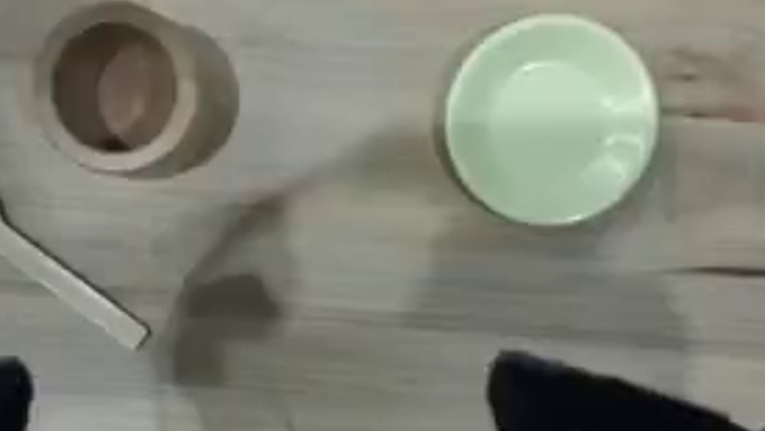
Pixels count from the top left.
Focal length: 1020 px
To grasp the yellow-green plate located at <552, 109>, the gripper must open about 79 mm.
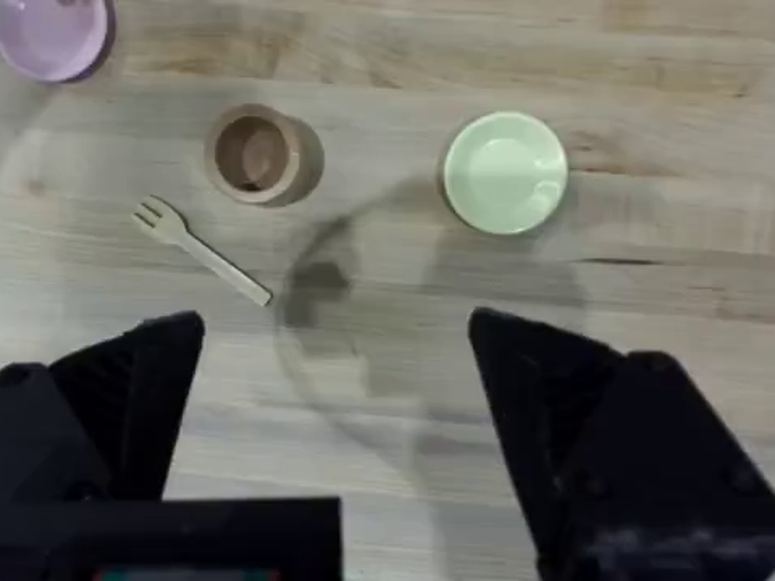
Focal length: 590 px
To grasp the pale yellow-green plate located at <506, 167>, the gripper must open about 81 mm.
